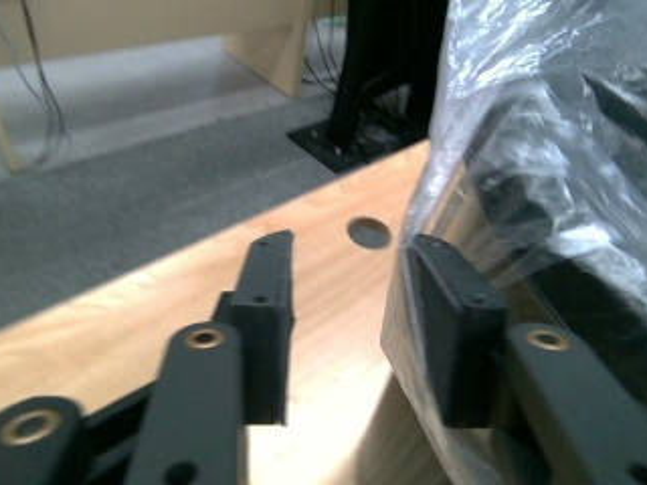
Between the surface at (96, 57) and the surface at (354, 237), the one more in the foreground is the surface at (354, 237).
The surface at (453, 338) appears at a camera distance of 7.3 centimeters.
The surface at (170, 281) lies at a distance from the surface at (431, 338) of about 34.2 centimeters.
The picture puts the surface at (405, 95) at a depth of 178.4 centimeters.
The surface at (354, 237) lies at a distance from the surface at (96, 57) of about 202.1 centimeters.
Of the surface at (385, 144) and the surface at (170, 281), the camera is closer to the surface at (170, 281).
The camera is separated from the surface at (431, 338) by 8.3 centimeters.
